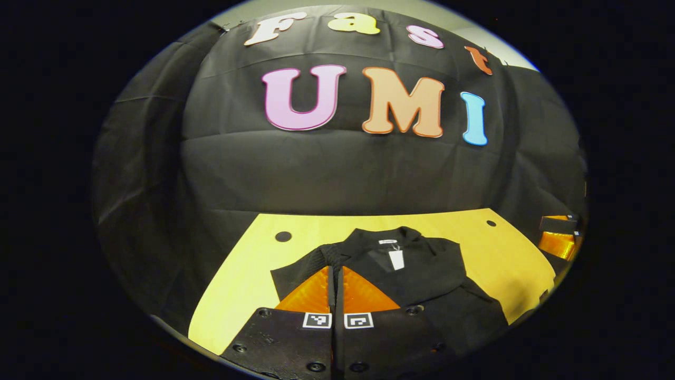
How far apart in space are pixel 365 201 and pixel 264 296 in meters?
0.496

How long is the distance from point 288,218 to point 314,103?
0.467 m

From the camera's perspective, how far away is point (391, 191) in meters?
0.613

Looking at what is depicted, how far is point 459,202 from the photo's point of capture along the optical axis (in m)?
0.630

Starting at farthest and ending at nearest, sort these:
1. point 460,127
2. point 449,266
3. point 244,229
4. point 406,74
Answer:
1. point 244,229
2. point 460,127
3. point 406,74
4. point 449,266

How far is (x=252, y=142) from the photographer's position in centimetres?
53.5

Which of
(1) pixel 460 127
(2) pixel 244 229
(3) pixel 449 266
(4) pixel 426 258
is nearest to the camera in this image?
(3) pixel 449 266

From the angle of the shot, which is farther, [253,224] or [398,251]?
[253,224]

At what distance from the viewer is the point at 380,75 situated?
43.3 cm

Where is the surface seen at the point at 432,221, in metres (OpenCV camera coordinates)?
(0.361, 0.127, 0.552)

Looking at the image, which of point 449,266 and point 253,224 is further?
point 253,224

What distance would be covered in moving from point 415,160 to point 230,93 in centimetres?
81.2

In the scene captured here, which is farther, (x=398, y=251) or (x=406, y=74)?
(x=406, y=74)

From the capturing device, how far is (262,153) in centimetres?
55.0

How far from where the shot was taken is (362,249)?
397 mm

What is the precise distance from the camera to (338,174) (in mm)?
588

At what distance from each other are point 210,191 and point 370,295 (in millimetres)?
750

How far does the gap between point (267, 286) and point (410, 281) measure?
30.1cm

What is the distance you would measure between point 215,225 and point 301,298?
0.786 meters

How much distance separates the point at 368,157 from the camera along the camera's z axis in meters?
0.566

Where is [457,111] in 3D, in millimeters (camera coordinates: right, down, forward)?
(485, -372, 466)

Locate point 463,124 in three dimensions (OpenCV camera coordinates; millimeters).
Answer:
(518, -316, 486)

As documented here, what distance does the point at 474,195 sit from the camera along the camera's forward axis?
60.9 cm
